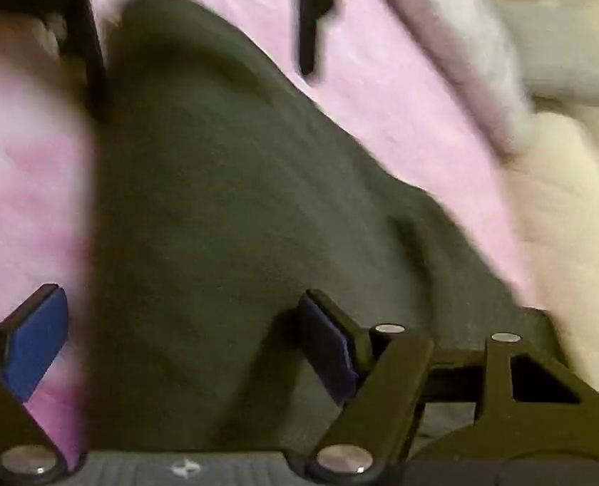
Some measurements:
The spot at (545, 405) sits 7.4 centimetres from the camera.
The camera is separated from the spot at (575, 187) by 109.9 centimetres.
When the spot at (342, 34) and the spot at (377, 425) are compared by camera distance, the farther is the spot at (342, 34).
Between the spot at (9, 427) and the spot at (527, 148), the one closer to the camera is the spot at (9, 427).
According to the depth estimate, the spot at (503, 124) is 121.6 centimetres from the camera.
